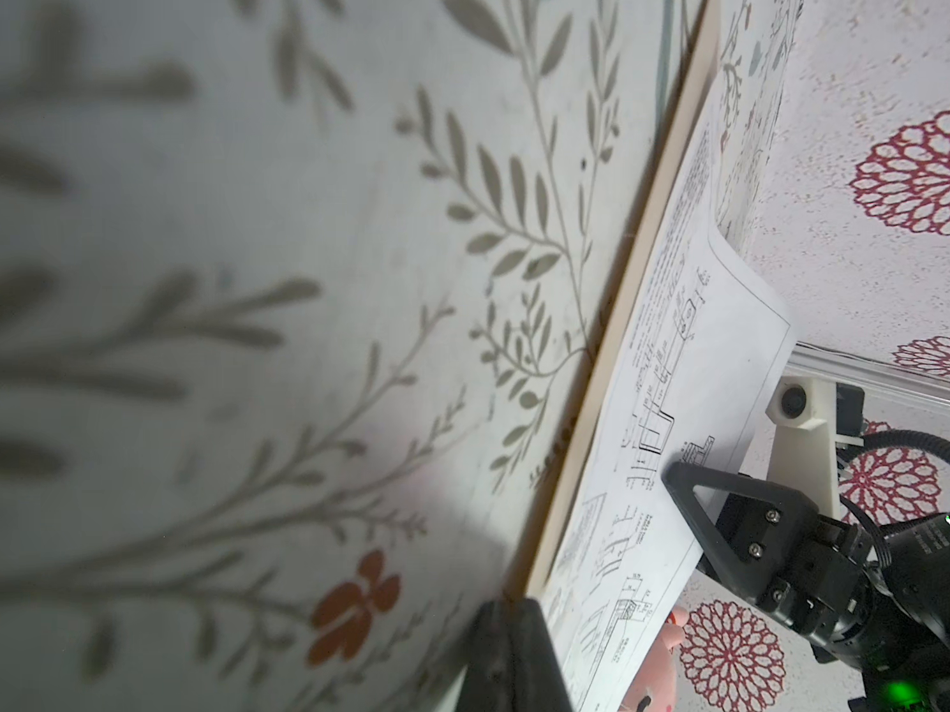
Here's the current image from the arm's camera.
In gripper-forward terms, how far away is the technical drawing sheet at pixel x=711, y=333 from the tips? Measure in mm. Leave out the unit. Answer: 130
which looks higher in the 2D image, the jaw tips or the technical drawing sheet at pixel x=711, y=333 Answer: the technical drawing sheet at pixel x=711, y=333
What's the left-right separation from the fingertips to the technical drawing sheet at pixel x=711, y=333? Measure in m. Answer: 0.096 to the right
